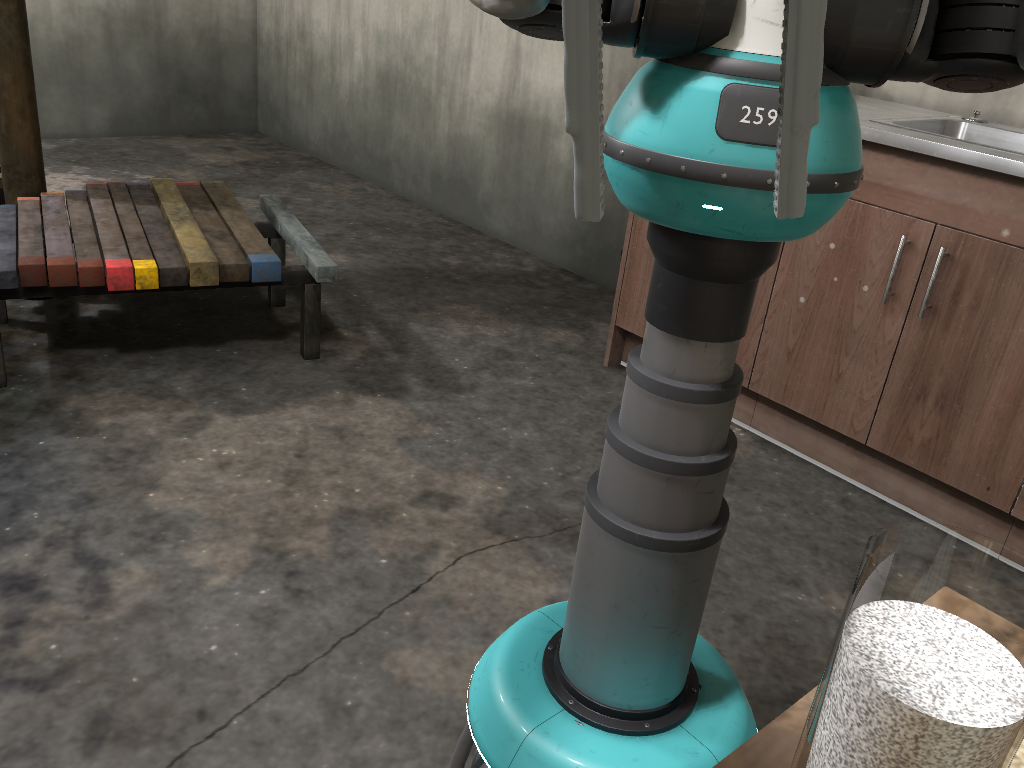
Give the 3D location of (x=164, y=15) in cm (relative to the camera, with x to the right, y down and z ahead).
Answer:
(-192.5, -204.1, 499.2)

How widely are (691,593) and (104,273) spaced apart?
190.1 centimetres

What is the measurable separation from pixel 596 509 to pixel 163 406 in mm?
1750

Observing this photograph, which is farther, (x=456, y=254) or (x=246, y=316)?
(x=456, y=254)

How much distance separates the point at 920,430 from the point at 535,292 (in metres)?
1.675

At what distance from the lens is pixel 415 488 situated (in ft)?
7.109

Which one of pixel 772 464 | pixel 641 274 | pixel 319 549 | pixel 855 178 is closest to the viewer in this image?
pixel 855 178

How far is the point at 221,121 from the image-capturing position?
5440 millimetres

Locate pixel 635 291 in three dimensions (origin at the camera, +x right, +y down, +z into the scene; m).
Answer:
(0.381, -0.285, 2.779)

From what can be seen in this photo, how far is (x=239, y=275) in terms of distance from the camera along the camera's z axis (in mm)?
2456

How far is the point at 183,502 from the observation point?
6.597 ft

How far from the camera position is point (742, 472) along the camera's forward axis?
2414 millimetres

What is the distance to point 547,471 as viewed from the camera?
7.568 feet

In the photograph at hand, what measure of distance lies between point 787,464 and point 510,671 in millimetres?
1585

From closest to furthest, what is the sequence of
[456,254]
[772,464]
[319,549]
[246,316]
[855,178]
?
[855,178], [319,549], [772,464], [246,316], [456,254]

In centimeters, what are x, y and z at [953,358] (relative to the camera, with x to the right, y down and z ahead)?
(102.3, -5.9, 208.8)

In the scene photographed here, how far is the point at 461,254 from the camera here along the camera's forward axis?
12.619 feet

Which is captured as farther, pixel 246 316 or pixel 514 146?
pixel 514 146

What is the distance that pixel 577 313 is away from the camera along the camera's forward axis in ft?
11.025

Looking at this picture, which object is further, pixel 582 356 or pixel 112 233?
pixel 582 356

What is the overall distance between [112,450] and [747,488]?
1.587 meters

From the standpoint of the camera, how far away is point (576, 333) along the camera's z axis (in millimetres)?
3180

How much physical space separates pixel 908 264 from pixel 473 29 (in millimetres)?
2476
